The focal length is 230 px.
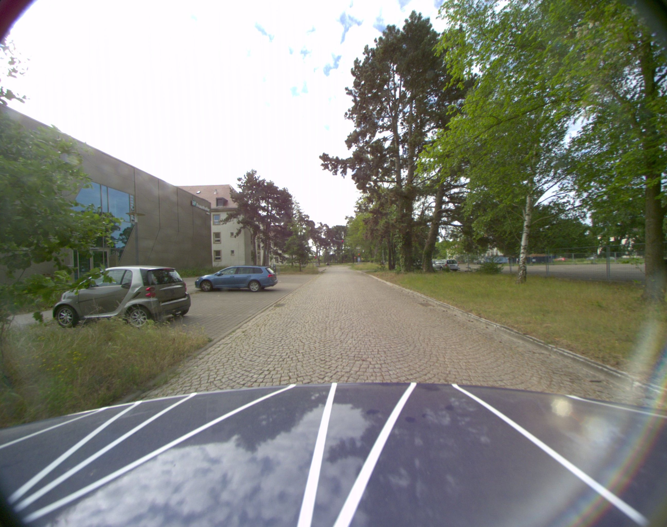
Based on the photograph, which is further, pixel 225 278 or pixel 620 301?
pixel 225 278

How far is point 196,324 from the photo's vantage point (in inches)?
269

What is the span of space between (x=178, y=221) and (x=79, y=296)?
2657cm

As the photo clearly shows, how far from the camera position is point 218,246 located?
4489cm

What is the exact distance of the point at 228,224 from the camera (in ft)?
147

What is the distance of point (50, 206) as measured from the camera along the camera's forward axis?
11.2 ft

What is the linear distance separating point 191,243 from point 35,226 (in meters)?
28.5

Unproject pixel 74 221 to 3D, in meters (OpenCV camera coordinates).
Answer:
(-4.26, -0.72, 3.83)

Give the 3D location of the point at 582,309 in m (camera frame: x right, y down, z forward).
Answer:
(6.35, 1.10, 6.00)

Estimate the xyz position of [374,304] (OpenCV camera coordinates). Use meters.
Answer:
(1.53, 1.49, 9.05)

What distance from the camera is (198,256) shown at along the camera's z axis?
1161 inches

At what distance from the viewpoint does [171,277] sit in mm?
6667

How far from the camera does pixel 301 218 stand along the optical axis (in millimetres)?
75881

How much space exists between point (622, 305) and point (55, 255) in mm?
12190

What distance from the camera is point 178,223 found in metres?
26.0

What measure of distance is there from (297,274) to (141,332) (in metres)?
27.4

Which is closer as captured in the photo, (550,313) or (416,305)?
(550,313)

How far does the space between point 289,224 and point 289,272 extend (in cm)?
1188

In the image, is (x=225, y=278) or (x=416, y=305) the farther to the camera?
(x=225, y=278)

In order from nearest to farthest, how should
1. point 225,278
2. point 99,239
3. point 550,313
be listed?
point 99,239
point 550,313
point 225,278

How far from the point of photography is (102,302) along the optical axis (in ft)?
18.6

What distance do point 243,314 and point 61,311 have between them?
14.4ft

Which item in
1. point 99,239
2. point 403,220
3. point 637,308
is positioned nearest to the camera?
point 99,239
